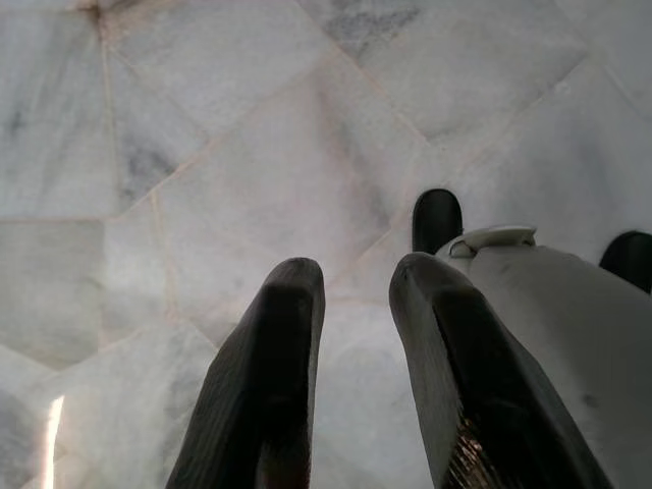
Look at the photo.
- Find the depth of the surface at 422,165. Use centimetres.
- approximately 62.3 cm
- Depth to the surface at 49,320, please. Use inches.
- approximately 28.0 in
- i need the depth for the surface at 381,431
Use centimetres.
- approximately 67.2 cm
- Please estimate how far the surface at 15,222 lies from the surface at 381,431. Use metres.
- approximately 0.703 m
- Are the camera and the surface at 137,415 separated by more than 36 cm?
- yes
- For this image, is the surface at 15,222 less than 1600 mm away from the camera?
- yes
